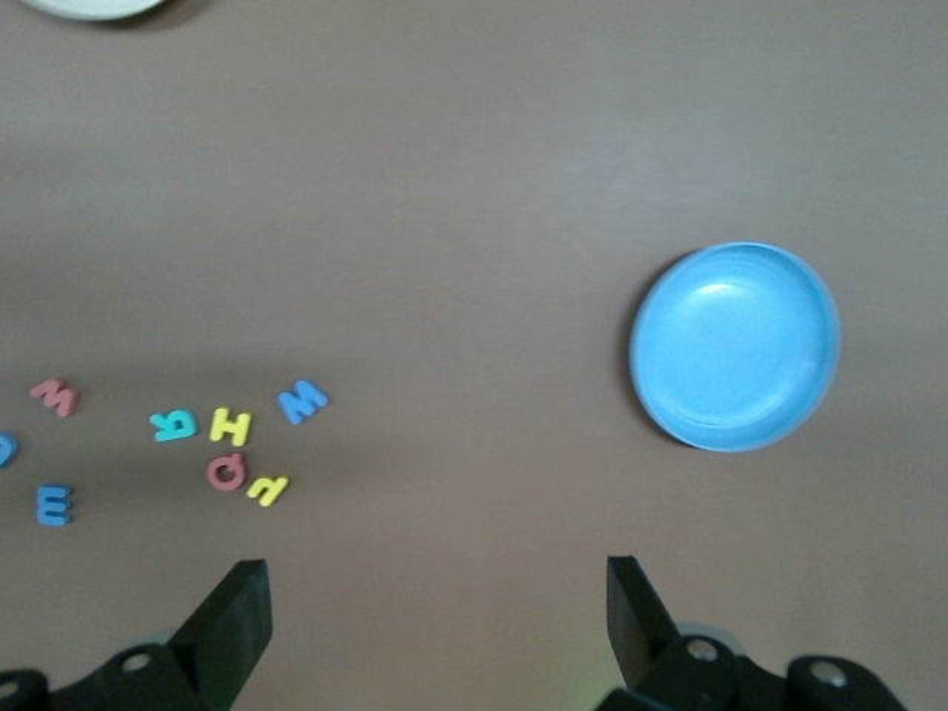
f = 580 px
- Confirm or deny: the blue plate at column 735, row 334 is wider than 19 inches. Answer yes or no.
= no
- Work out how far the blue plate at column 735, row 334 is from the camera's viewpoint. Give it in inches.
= 21.5
